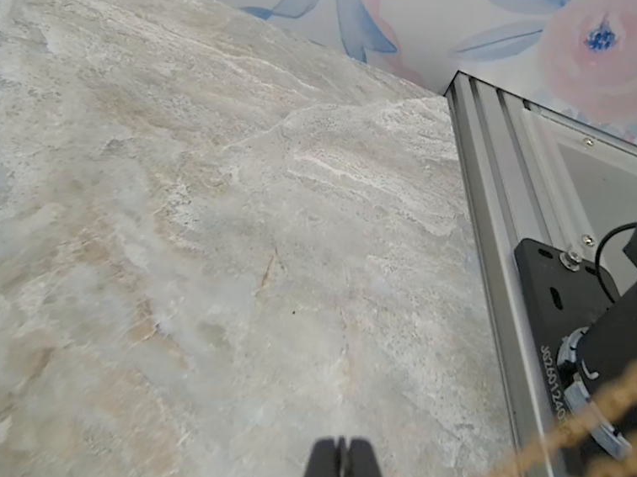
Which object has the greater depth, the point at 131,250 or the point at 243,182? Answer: the point at 243,182
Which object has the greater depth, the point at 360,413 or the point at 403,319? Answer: the point at 403,319
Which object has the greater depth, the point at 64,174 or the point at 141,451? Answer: the point at 64,174
